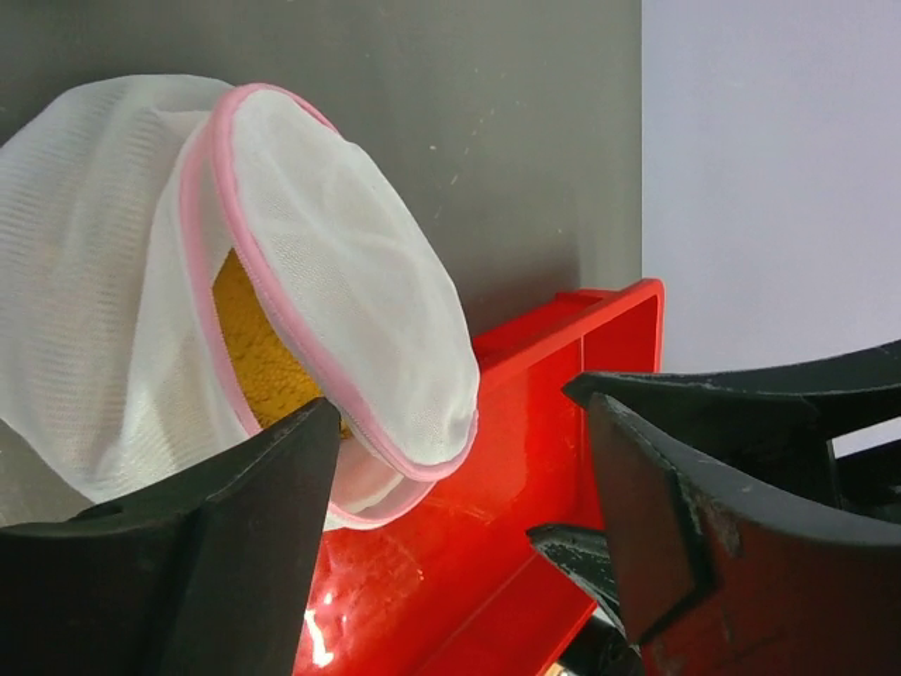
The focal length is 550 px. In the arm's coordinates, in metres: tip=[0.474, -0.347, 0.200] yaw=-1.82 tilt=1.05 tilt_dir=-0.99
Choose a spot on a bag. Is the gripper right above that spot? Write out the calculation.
Bag: pixel (155, 190)
Spot straight below the gripper: (370, 386)
Error right in the image ≈ -0.036 m
Error up in the image ≈ 0.062 m
Image right, in the arm's axes = (cos(yaw), sin(yaw)) = (cos(-1.82), sin(-1.82)) = (-0.247, -0.969)
Image up, in the arm's axes = (-sin(yaw), cos(yaw)) = (0.969, -0.247)
Move = error right × image right + error up × image up = -0.036 × (-0.247, -0.969) + 0.062 × (0.969, -0.247) = (0.069, 0.020) m
Goal = tip + move = (0.474, -0.347) + (0.069, 0.020) = (0.543, -0.327) m
Distance to move = √(0.069² + 0.020²) = 0.072 m
Lined up (within 0.02 m)? 0.072 ≥ 0.02, so no
